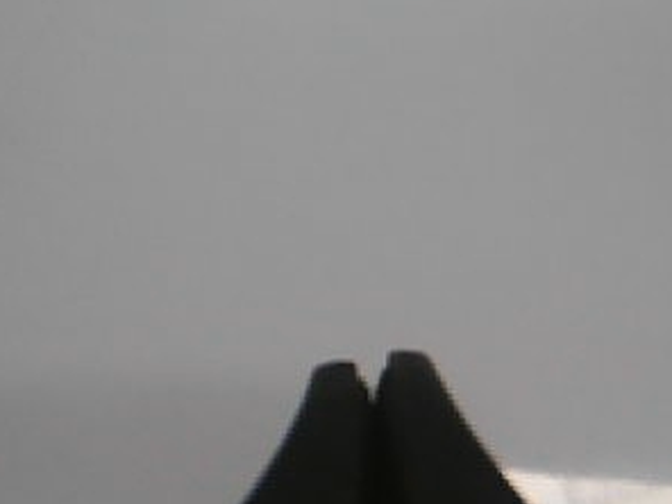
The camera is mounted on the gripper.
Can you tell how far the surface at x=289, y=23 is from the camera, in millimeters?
258 millimeters.
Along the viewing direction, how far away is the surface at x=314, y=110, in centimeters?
25.3 centimeters.
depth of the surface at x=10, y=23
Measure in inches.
10.3 inches.
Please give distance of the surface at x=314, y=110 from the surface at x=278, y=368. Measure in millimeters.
59 millimeters.
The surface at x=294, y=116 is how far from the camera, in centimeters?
25.3 centimeters.
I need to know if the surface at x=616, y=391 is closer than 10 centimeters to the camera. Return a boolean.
False
